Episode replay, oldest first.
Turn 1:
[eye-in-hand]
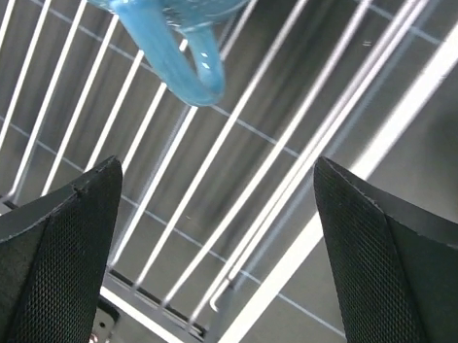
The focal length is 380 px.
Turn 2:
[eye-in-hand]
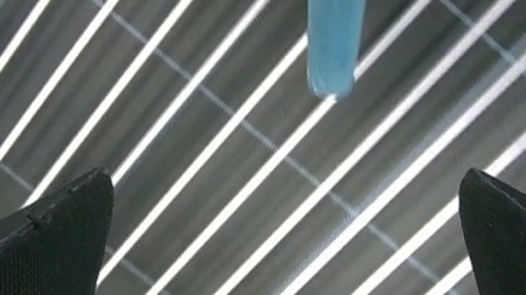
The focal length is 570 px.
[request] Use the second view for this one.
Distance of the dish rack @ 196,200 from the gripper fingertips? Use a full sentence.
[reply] The dish rack @ 196,200 is located 16.1 cm from the end effector's fingertips.
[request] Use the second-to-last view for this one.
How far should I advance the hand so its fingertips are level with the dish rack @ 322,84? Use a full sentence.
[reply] For the fingertips to be even with the dish rack @ 322,84, the arm must advance 10.1 cm.
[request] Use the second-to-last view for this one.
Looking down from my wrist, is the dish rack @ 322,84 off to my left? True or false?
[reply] False
